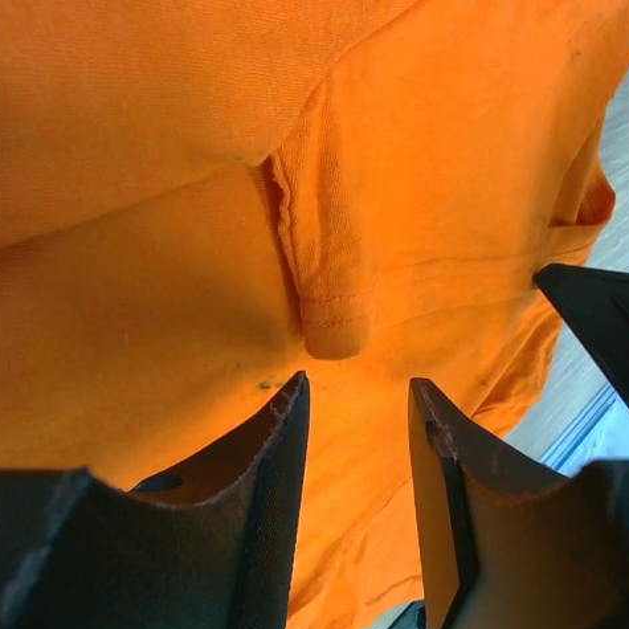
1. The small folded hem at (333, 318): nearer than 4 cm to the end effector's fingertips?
Yes
